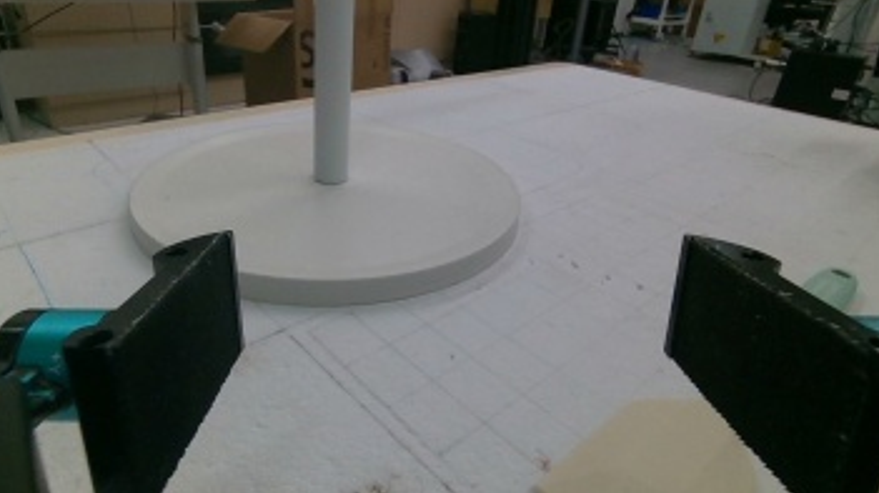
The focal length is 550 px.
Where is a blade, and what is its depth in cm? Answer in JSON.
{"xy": [652, 481], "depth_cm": 15.6}
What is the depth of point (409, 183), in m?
0.310
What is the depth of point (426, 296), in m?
0.232
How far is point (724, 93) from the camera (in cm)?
345.2
